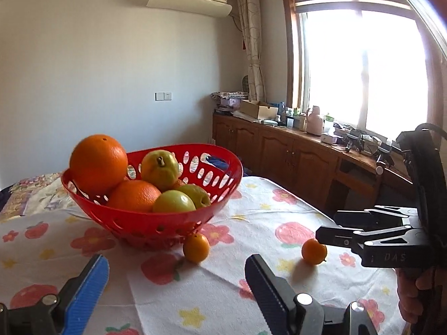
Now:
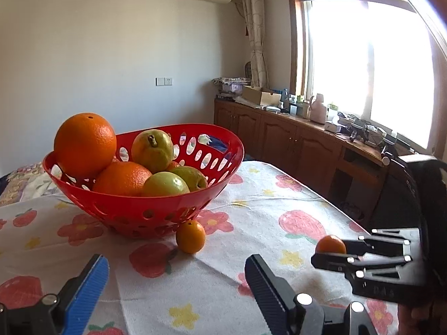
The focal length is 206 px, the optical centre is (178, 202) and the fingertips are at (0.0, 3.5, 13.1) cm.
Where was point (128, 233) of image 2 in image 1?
[140, 245]
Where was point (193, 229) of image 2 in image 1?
[198, 241]
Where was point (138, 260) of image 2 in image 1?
[149, 269]
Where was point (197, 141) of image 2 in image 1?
[199, 159]
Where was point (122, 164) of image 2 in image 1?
[133, 182]
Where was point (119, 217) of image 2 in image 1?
[134, 231]
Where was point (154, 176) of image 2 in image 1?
[164, 194]
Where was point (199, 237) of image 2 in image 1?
[203, 248]
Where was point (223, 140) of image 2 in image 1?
[224, 159]
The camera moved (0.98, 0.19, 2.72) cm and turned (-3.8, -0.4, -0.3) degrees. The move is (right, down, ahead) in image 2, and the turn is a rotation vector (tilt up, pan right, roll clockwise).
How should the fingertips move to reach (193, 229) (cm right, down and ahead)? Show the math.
Same point in image 1: (198, 241)
Lens distortion: small
Corrected for the turn = (198, 241) rotated by (3.8, 0.4, 0.3) degrees = (199, 227)
Shift in x = 199 - 193 = 6 px, too small to triangulate
Depth ~ 21.1 cm
Right of the camera = (x - centre x) * depth / focal length = (193 - 178) * 21.1 / 206 = 1.5 cm
Down from the camera = (y - centre y) * depth / focal length = (229 - 202) * 21.1 / 206 = 2.8 cm
From the fingertips = (right, down, depth) - fingertips = (1.5, 2.8, 21.1) - (0.0, 3.5, 13.1) = (1.5, -0.7, 8.0) cm
Between the fingers? no
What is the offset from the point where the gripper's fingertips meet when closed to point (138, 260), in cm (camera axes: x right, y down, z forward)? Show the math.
Same point in image 1: (149, 269)
Lens distortion: small
Corrected for the turn = (149, 269) rotated by (3.8, 0.4, 0.3) degrees = (151, 254)
Shift in x = 151 - 138 = 13 px
Pixels from centre = 151 - 178 = -27 px
Depth = (focal length * move right - pixels from centre * move ahead) / shift = (206 * 0.98 - (-27) * 2.72) / 13 = (201.88 - (-73.44)) / 13 = 275.32 / 13 = 21.2 cm
Right of the camera ~ -4.2 cm
Down from the camera ~ 6.3 cm
From the fingertips = (right, down, depth) - fingertips = (-4.2, 6.3, 21.2) - (0.0, 3.5, 13.1) = (-4.2, 2.8, 8.1) cm
Between the fingers? no
